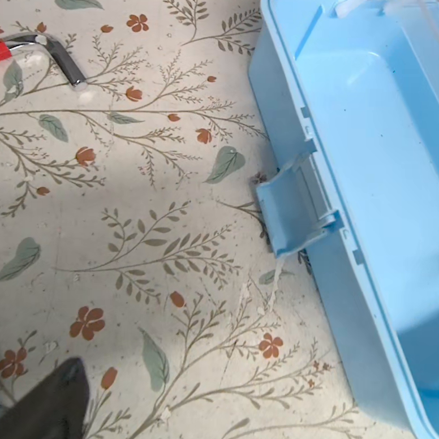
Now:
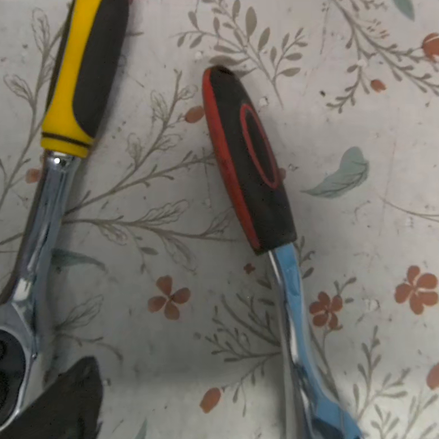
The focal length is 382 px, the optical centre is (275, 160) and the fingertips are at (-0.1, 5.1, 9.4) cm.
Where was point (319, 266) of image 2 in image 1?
[4, 331]
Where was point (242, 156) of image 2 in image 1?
out of view
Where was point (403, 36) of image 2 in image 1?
[60, 154]
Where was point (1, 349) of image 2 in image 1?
out of view
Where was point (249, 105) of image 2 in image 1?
out of view
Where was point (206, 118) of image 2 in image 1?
out of view
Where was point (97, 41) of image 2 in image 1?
out of view
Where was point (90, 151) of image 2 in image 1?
out of view
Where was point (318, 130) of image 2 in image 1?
out of view
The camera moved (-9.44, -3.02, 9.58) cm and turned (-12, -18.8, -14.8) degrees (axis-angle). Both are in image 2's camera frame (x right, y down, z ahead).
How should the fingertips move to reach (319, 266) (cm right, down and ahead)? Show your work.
Same point in image 1: (4, 331)
Lens distortion: small
With the camera's turn undone = (4, 331) rotated by (12, 18.8, 14.8) degrees = (151, 179)
Shift in x = 151 - 319 = -168 px
Pixels from centre = 151 - 275 = -124 px
Depth = (focal length · move right - pixels from centre · move ahead) / shift = (382 · (-9.44) - (-124) · 9.58) / (-168) = (-3606.08 - (-1187.92)) / (-168) = -2418.16 / (-168) = 14.4 cm
Right of the camera ≈ 1.6 cm
Down from the camera ≈ 3.7 cm
From the fingertips = (right, down, depth) - fingertips = (1.6, 3.7, 14.4) - (-0.1, 5.1, 9.4) = (1.7, -1.4, 5.0) cm
Is that point where the fingertips would close? no
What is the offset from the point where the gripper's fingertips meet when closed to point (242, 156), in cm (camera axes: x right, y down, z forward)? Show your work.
Same point in image 1: out of view, so can't triangulate
Estimated depth ≈ 12.8 cm
Right of the camera = (x - centre x) · depth / focal length = (242 - 275) · 12.8 / 382 = -1.1 cm
Down from the camera = (y - centre y) · depth / focal length = (156 - 160) · 12.8 / 382 = -0.1 cm
From the fingertips = (right, down, depth) - fingertips = (-1.1, -0.1, 12.8) - (-0.1, 5.1, 9.4) = (-1.0, -5.2, 3.4) cm
Is that point where the fingertips would close? no
